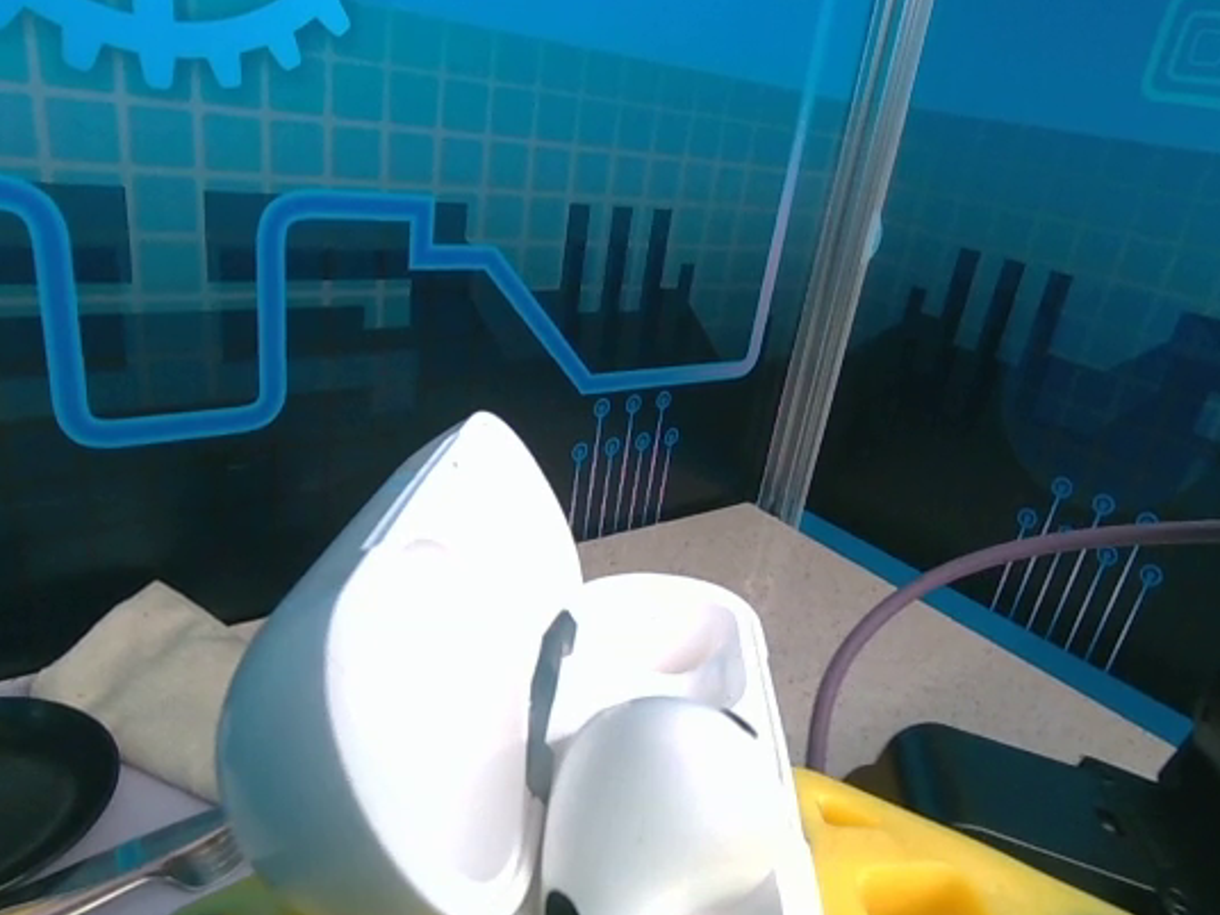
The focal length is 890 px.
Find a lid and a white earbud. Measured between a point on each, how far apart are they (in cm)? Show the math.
Lid: pixel (467, 570), depth ≈ 7.7 cm
White earbud: pixel (665, 811), depth ≈ 6.6 cm
Gap in the image plane ≈ 2.4 cm
Depth gap = 7.7 − 6.6 = 1.1 cm
Straight-line distance = √(gap in the image plane² + depth gap²) = √(2.4² + 1.1²) = 2.6 cm
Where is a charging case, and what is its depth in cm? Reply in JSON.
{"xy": [383, 709], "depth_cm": 6.1}
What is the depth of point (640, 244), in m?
0.73
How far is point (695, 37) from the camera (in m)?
0.68
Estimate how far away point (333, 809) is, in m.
0.06
